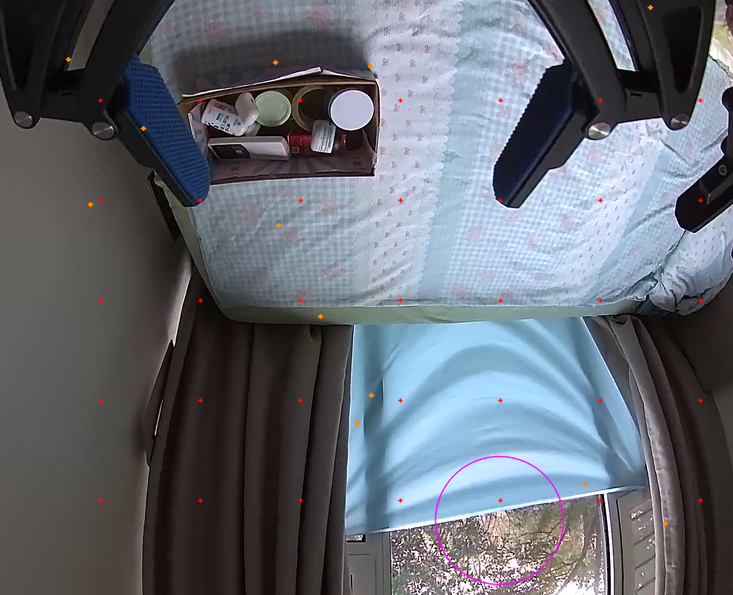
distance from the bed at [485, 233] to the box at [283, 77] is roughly fifty-seven centimetres
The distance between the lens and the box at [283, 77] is forty centimetres.
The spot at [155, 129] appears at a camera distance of seven centimetres.
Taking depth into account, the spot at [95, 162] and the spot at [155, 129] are seventy-two centimetres apart.
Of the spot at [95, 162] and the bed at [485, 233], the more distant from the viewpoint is the bed at [485, 233].
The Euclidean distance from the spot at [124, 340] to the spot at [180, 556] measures fifty-eight centimetres.
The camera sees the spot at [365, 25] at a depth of forty centimetres.
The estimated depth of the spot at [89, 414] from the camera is fifty centimetres.
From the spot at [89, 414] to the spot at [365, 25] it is ninety centimetres.
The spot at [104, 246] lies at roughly fifty-eight centimetres from the camera.
